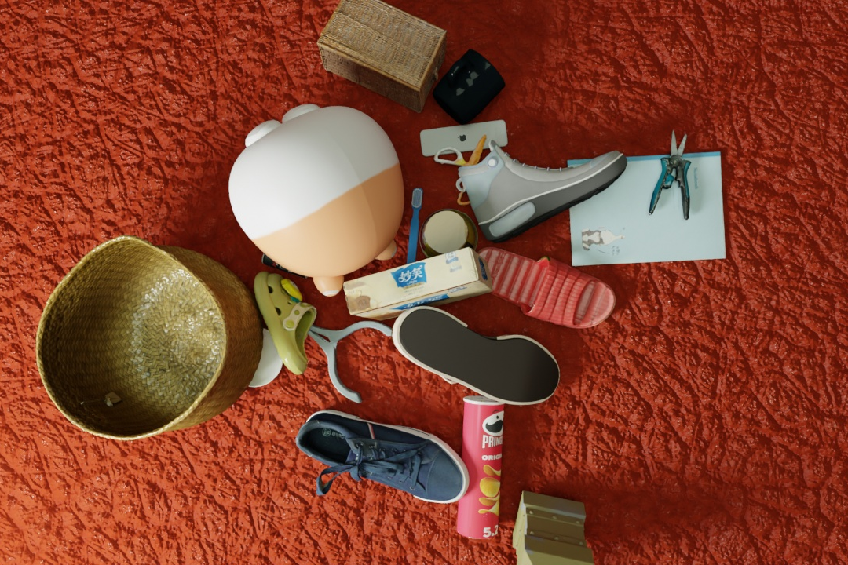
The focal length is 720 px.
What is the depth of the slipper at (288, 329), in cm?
118.3
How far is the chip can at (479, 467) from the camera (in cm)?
118.7
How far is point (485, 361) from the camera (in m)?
1.132
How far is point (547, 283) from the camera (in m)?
1.160
